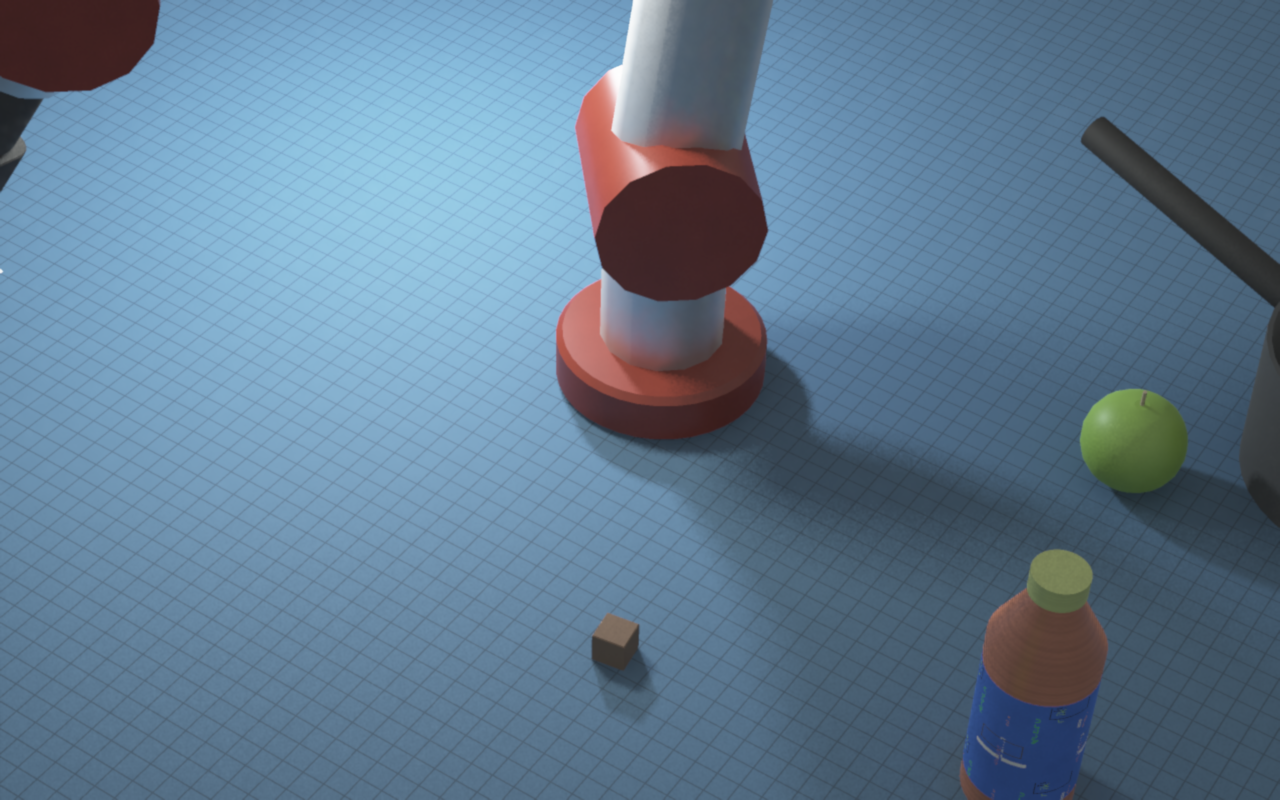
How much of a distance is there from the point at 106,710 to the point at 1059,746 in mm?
503

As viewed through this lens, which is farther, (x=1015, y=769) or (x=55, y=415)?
(x=55, y=415)

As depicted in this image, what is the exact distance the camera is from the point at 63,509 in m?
1.405

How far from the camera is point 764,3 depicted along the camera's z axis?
4.280ft

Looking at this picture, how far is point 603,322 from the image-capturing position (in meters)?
1.469

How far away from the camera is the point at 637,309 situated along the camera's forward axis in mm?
1431

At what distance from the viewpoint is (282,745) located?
1280 millimetres

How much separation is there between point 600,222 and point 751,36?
0.444 feet

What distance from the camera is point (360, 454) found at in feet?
4.748

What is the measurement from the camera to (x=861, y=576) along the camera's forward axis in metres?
1.385

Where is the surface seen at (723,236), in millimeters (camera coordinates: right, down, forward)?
(47, -93, 1374)

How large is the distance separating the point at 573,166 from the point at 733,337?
0.797 feet

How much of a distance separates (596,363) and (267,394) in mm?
204

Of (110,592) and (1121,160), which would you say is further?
(1121,160)

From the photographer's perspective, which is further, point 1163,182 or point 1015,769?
point 1163,182

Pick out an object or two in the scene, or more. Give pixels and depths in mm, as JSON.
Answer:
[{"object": "bottle", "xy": [1036, 687], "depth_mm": 1184}]

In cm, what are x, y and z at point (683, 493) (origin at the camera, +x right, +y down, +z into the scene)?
(2.6, 5.5, 143.1)

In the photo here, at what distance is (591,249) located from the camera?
1599mm
